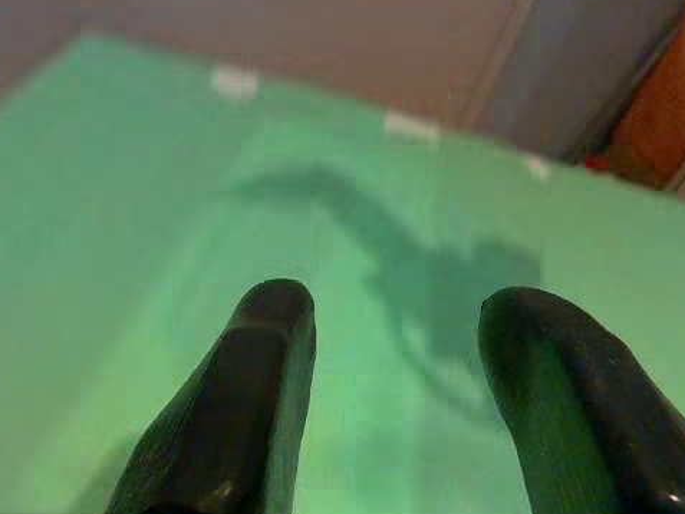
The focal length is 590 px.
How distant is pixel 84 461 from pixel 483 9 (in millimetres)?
834

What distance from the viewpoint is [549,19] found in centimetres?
87.0

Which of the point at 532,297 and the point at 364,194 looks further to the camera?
the point at 364,194

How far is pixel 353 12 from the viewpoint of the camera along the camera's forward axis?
845 millimetres

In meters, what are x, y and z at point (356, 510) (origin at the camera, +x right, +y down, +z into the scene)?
(0.005, 0.091, 0.208)

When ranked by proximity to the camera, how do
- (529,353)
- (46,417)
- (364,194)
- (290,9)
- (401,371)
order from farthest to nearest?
(290,9)
(364,194)
(401,371)
(46,417)
(529,353)

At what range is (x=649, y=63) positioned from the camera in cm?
99.8

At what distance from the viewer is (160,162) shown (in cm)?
31.9

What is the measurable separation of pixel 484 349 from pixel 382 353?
0.545ft

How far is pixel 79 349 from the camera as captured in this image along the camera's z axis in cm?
22.5

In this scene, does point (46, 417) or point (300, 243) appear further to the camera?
point (300, 243)

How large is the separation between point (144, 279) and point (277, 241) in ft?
0.23

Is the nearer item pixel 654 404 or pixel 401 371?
pixel 654 404

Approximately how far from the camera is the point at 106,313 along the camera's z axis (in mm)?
240

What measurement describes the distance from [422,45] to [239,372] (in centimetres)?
89.0

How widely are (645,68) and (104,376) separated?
1.07 meters

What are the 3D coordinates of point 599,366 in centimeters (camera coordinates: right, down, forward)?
(3.1, 1.3, 6.9)

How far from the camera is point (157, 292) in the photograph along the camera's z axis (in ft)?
0.83

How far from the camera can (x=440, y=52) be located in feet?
2.92

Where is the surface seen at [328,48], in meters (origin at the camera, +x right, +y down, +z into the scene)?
(-0.021, -0.314, 0.882)

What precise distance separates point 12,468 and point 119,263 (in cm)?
9.7

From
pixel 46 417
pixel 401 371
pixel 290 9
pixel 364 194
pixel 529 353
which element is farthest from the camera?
pixel 290 9

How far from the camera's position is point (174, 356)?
234mm
